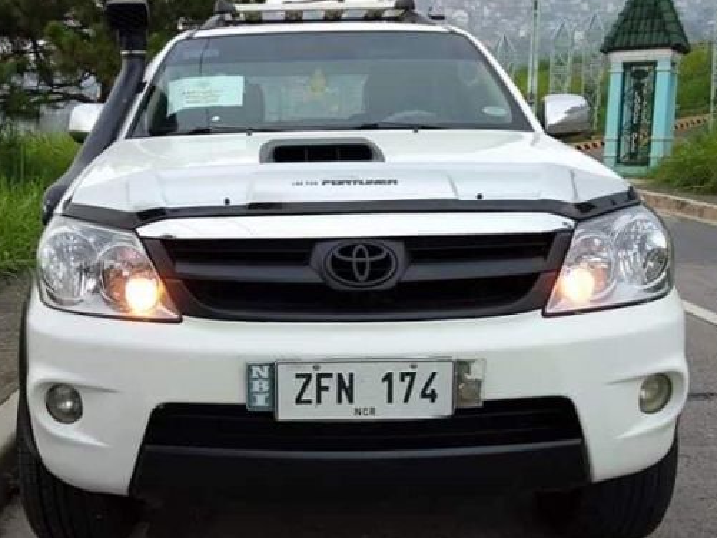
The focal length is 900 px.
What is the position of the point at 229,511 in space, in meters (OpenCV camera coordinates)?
(-0.43, 0.82, 3.00)

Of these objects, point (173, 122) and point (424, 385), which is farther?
point (173, 122)

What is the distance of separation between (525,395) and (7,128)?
842 centimetres

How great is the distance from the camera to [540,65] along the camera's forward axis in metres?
38.1

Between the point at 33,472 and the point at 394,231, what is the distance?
1.20 m

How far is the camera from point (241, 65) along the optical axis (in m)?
3.61

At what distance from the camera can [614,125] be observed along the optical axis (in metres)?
18.4

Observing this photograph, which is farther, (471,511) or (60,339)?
(471,511)

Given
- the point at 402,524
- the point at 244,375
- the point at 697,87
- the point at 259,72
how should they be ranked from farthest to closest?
the point at 697,87, the point at 259,72, the point at 402,524, the point at 244,375

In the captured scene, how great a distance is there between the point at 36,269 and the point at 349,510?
3.27 feet

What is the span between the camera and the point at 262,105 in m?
3.42

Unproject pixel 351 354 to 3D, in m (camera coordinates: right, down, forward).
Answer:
(-0.02, 0.19, 2.05)

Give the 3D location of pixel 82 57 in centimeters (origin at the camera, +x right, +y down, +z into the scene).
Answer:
(-305, -233, 985)

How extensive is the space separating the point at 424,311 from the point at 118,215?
790 millimetres

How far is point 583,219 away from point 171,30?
9.30m

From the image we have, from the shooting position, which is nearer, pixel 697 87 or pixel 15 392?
pixel 15 392

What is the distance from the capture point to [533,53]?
24189 mm

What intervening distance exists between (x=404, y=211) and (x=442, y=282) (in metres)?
0.19

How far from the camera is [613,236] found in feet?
7.58

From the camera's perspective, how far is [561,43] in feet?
105

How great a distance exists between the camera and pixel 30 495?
8.03 feet

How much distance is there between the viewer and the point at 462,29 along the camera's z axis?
4148mm

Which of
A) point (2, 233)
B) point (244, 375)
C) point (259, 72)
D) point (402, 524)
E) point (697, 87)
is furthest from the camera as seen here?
point (697, 87)
